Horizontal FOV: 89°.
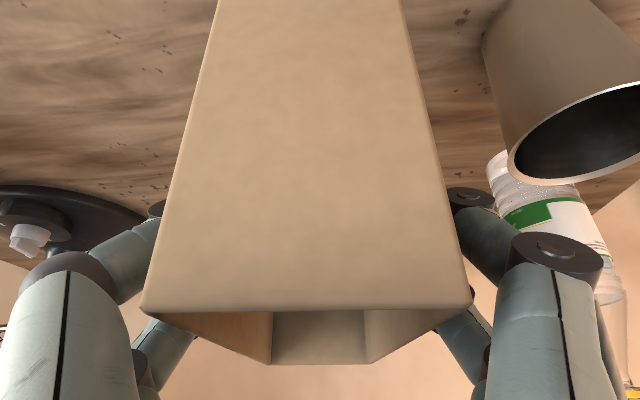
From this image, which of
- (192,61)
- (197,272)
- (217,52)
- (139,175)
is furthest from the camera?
(139,175)

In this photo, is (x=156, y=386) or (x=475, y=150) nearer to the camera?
(x=156, y=386)

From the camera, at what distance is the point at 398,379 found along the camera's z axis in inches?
17.94

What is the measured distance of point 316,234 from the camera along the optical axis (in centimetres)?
6.5

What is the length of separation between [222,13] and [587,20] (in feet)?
0.564

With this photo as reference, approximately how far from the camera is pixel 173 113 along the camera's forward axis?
0.867ft

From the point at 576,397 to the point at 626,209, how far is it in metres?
0.691

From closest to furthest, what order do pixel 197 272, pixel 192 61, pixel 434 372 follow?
pixel 197 272
pixel 192 61
pixel 434 372

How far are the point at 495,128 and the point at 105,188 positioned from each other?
0.398 metres

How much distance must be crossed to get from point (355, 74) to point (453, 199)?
49 millimetres

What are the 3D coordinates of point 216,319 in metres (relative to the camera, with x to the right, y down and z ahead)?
(-0.030, 0.034, 0.094)

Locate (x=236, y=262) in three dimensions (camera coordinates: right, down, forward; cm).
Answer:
(-1.6, 1.2, 6.2)

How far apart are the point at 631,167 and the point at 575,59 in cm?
28.2

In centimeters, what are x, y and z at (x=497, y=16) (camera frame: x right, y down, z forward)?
(10.6, -11.0, 19.6)

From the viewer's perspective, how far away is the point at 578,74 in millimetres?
144

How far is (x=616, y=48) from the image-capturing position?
0.144 metres

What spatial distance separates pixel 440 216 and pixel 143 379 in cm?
8.8

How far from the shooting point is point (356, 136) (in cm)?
7.8

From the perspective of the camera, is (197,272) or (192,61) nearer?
(197,272)

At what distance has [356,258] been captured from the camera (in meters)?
0.063

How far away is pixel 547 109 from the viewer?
0.148 metres

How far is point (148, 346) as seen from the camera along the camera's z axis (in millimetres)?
98

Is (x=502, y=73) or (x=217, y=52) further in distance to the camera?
(x=502, y=73)
